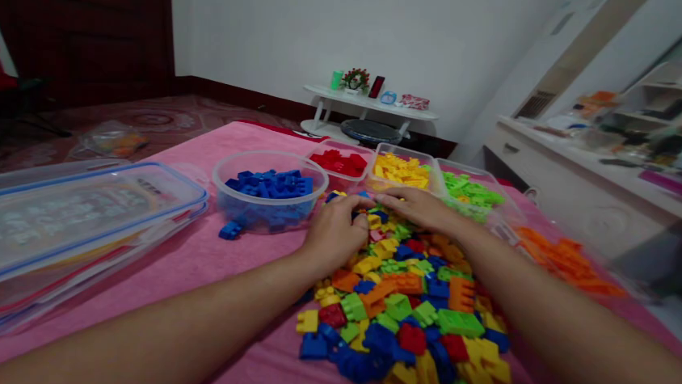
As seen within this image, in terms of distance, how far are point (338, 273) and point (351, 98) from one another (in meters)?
1.788

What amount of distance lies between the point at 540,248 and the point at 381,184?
0.261 metres

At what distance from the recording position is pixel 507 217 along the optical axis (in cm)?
47.7

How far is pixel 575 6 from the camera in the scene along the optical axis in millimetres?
986

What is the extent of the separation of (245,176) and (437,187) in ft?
1.156

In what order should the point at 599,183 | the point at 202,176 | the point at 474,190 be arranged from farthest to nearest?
1. the point at 599,183
2. the point at 474,190
3. the point at 202,176

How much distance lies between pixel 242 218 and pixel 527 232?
1.390ft

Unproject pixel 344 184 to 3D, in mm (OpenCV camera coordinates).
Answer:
(7, -20, 444)

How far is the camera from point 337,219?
29.6 cm

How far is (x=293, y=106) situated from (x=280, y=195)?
2064mm

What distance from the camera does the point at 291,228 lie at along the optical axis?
1.178 ft

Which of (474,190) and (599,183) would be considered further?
(599,183)

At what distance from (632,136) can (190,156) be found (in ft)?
5.139

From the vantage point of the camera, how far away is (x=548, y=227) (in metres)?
0.557

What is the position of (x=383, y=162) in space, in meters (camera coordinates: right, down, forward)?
(0.101, -0.095, 0.591)

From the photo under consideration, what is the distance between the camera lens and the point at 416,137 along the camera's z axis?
1.904 m

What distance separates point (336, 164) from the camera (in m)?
0.477

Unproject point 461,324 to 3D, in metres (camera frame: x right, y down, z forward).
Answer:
(0.115, 0.163, 0.279)

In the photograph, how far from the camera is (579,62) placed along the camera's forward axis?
1.023 m

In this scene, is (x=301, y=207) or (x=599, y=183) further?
(x=599, y=183)

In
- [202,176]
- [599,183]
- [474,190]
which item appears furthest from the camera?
[599,183]

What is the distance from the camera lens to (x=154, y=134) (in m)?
1.667
